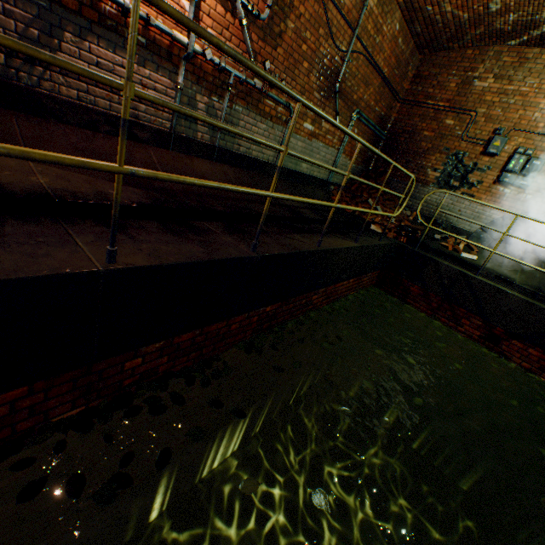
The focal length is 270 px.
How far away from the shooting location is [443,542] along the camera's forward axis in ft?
17.7

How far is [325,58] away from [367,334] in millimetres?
6057

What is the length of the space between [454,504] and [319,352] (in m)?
4.27

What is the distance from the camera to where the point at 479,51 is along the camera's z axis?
671cm

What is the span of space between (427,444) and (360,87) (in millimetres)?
8446

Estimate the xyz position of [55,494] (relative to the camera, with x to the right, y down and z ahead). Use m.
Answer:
(-1.78, 1.82, 2.24)

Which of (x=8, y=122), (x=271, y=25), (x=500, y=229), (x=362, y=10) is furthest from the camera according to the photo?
(x=500, y=229)

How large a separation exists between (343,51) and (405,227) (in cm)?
390

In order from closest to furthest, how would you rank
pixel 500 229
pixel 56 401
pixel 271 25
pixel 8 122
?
pixel 56 401
pixel 8 122
pixel 271 25
pixel 500 229

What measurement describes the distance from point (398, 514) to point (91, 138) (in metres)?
8.41

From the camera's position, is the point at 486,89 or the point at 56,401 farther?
the point at 486,89

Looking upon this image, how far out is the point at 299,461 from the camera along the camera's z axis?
5922 millimetres

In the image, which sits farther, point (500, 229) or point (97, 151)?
point (500, 229)

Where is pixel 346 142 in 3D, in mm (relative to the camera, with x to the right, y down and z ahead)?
(1831, -3228, 6773)

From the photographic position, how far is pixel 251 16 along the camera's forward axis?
3738 millimetres

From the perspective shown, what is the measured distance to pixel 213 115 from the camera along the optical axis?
4.03 metres

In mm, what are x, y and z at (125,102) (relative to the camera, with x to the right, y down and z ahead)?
(-700, -810, 1299)

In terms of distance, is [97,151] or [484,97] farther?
[484,97]

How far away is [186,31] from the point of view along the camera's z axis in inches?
129

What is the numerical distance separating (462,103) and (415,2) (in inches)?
105

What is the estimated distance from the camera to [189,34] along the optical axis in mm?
3309

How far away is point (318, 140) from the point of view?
20.0 feet

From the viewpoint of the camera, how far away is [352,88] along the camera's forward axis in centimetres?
610
